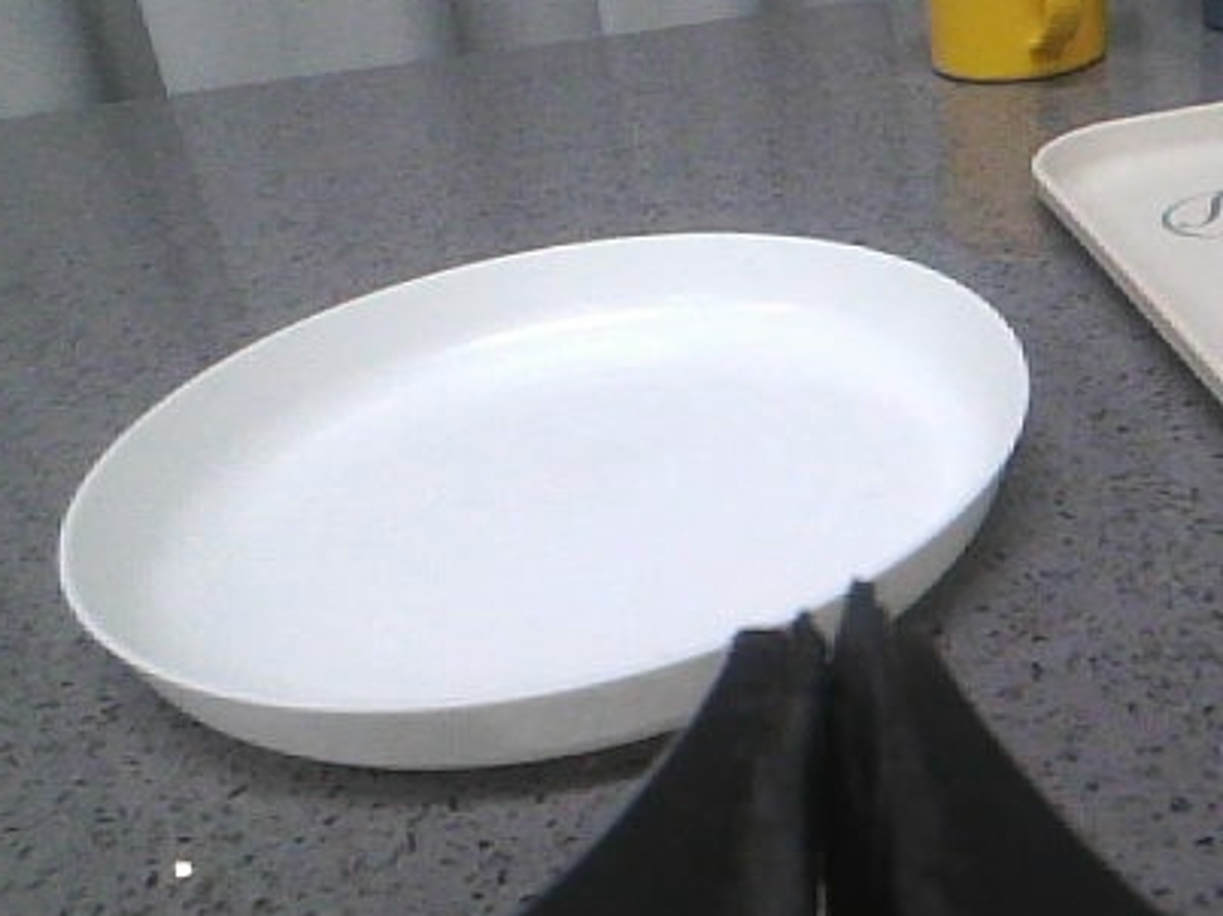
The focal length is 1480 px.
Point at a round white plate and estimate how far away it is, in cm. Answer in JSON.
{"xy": [465, 523], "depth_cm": 30.4}
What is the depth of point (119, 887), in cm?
22.0
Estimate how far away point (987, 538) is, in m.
0.277
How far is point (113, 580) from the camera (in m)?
0.271
